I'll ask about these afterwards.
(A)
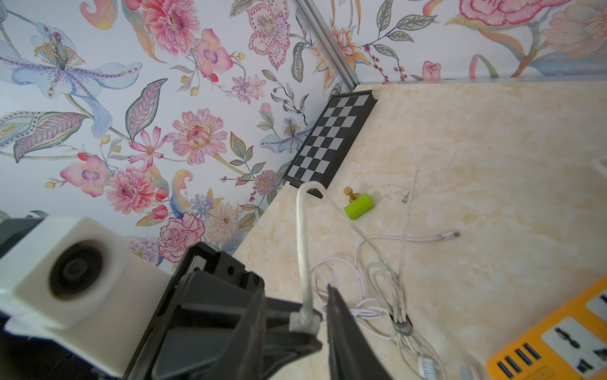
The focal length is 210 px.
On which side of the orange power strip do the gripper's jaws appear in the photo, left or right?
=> left
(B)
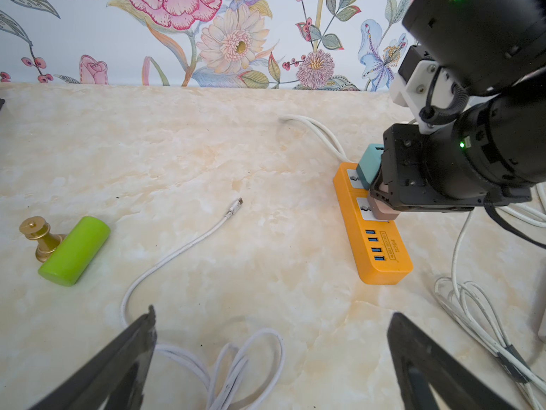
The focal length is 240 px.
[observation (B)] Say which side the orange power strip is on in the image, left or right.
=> right
